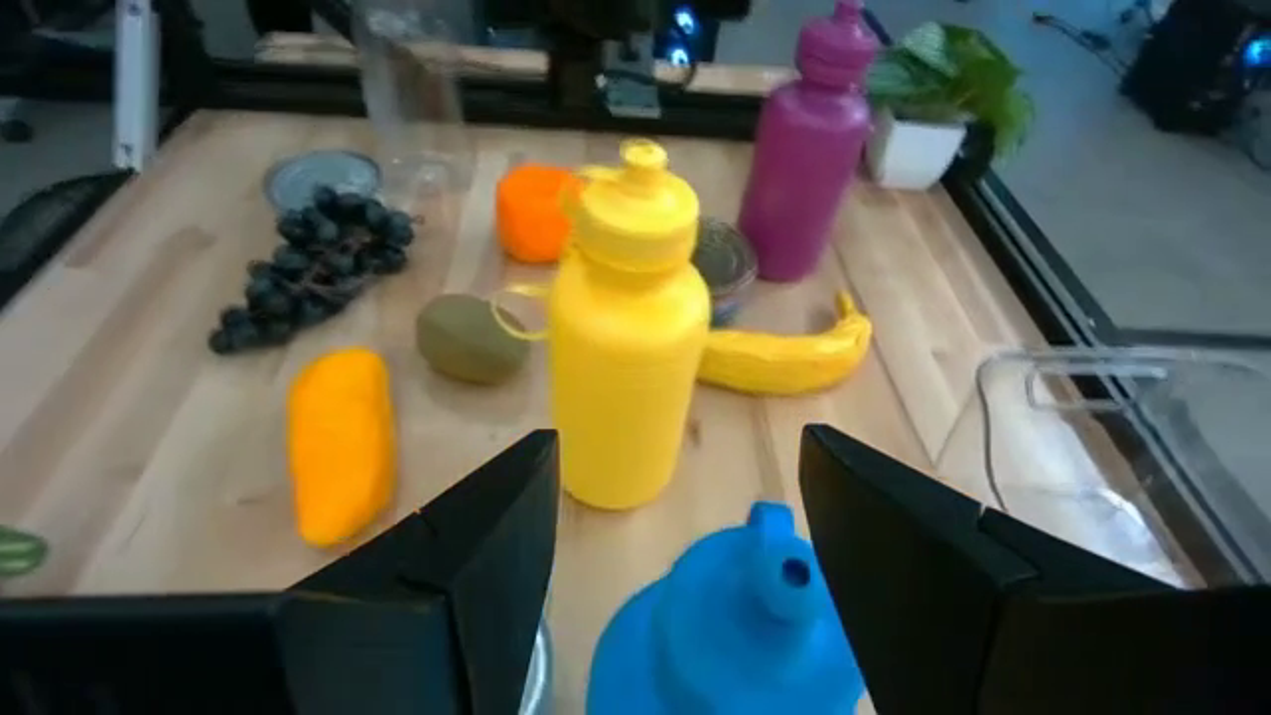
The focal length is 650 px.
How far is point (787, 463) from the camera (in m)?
0.39
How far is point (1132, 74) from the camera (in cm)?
294.2
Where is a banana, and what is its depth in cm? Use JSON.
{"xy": [783, 352], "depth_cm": 40.3}
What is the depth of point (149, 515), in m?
0.33
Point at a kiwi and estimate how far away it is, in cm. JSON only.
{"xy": [473, 336], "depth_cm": 38.2}
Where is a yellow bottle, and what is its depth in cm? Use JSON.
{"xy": [630, 348], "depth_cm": 26.6}
